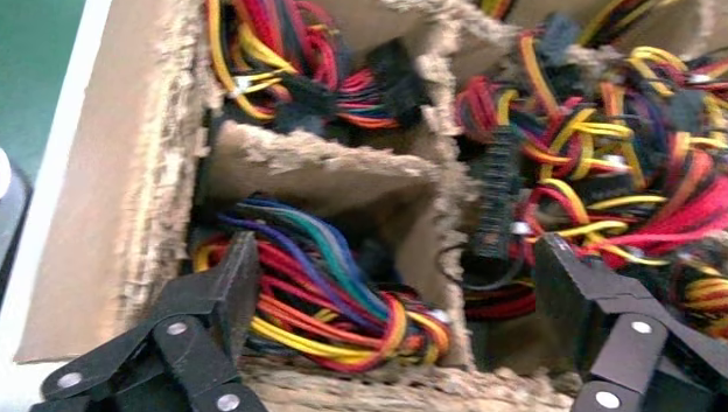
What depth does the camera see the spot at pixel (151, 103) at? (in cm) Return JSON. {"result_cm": 14.3}
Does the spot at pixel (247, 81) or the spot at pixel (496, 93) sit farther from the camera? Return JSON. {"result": "spot at pixel (496, 93)"}
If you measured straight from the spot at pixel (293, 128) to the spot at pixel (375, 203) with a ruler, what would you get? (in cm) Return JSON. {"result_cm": 4.8}
